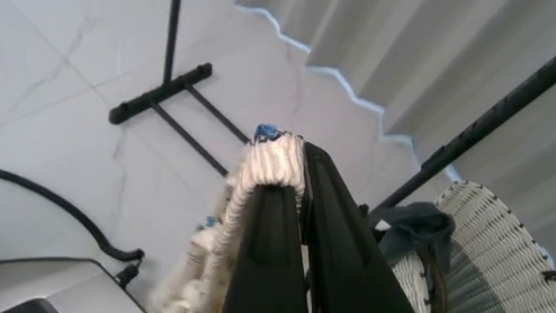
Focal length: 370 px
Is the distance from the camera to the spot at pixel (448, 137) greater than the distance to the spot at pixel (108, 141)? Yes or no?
yes
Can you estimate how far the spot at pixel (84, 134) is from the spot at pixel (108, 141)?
0.065 m
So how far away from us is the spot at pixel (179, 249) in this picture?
0.916 m
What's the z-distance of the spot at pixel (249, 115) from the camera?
1.242 m
